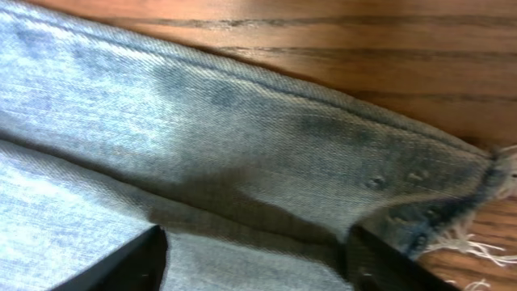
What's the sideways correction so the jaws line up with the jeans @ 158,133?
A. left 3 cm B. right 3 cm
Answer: A
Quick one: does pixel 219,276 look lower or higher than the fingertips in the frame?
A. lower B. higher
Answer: A
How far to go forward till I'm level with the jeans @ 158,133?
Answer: 1 cm
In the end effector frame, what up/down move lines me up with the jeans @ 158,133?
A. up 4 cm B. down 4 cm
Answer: A
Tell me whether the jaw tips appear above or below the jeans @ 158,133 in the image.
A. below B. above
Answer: A
